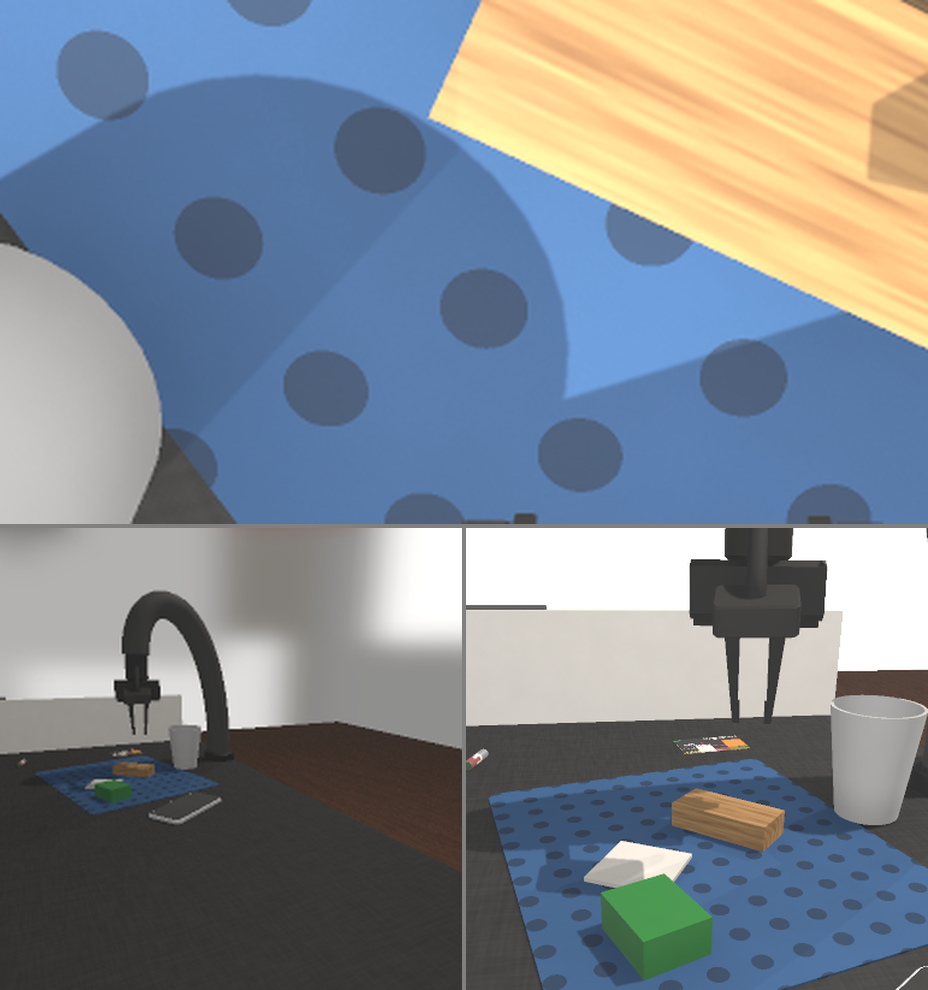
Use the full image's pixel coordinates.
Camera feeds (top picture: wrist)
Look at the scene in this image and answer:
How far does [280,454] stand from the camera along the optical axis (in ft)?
0.730

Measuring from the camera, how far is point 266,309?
0.694ft

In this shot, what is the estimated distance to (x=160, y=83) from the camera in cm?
19.8

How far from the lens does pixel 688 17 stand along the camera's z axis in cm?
15.9

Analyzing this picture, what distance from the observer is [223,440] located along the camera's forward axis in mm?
223

